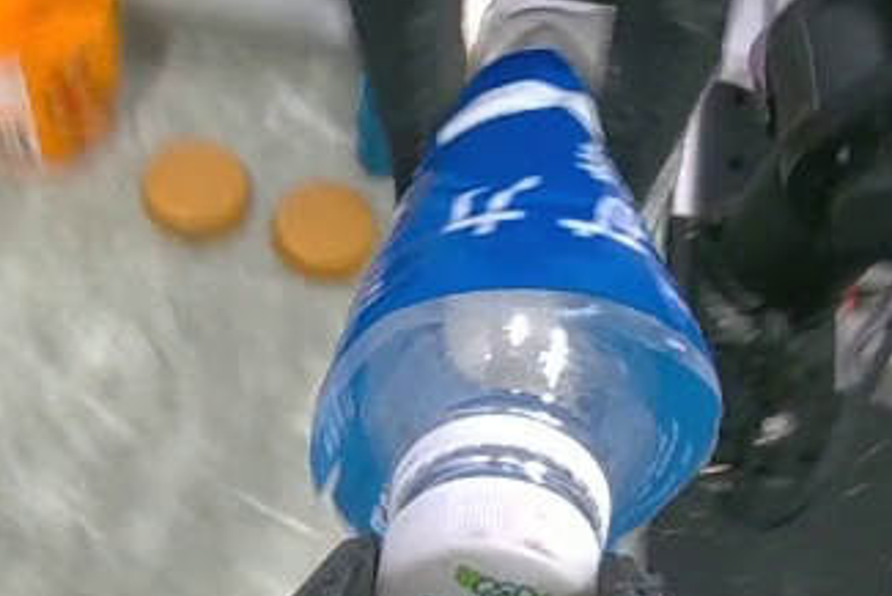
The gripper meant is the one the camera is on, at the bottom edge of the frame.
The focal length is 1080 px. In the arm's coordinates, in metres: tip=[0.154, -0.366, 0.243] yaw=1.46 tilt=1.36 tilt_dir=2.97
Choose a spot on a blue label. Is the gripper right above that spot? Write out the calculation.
Blue label: pixel (520, 204)
Where the gripper would land: (500, 574)
Error right in the picture ≈ -0.004 m
Error up in the picture ≈ 0.050 m
Picture right, in the arm's axes = (cos(yaw), sin(yaw)) = (cos(1.46), sin(1.46)) = (0.111, 0.994)
Picture up, in the arm's axes = (-sin(yaw), cos(yaw)) = (-0.994, 0.111)
Move = error right × picture right + error up × picture up = -0.004 × (0.111, 0.994) + 0.050 × (-0.994, 0.111) = (-0.050, 0.002) m
New position = tip + move = (0.154, -0.366) + (-0.050, 0.002) = (0.104, -0.364) m
Distance to move = √((-0.050)² + 0.002²) = 0.050 m
Lined up (within 0.02 m)? 0.050 ≥ 0.02, so no
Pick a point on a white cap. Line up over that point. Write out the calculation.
White cap: pixel (487, 569)
Where the gripper would land: (500, 574)
Error right in the picture ≈ -0.005 m
Error up in the picture ≈ -0.006 m
Picture right, in the arm's axes = (cos(yaw), sin(yaw)) = (cos(1.46), sin(1.46)) = (0.111, 0.994)
Picture up, in the arm's axes = (-sin(yaw), cos(yaw)) = (-0.994, 0.111)
Move = error right × picture right + error up × picture up = -0.005 × (0.111, 0.994) + (-0.006) × (-0.994, 0.111) = (0.005, -0.006) m
New position = tip + move = (0.154, -0.366) + (0.005, -0.006) = (0.159, -0.372) m
Distance to move = √(0.005² + (-0.006)²) = 0.008 m
Lined up before moving (within 0.02 m)? 0.008 < 0.02, so yes
